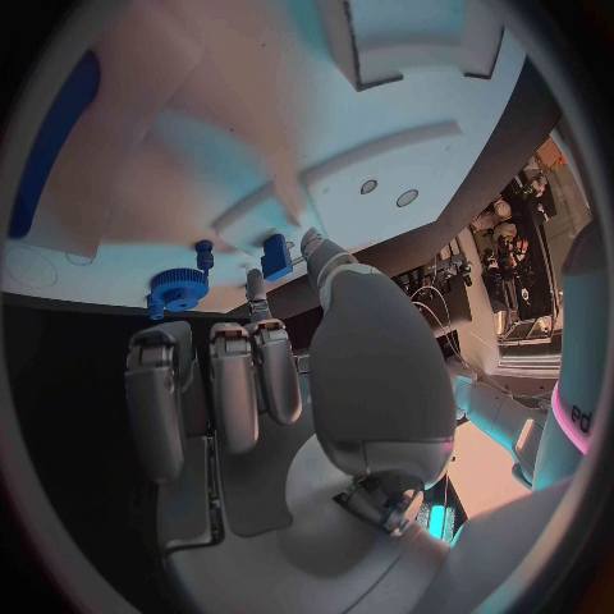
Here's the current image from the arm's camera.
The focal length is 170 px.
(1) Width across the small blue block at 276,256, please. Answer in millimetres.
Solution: 22
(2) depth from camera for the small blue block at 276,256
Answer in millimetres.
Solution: 124
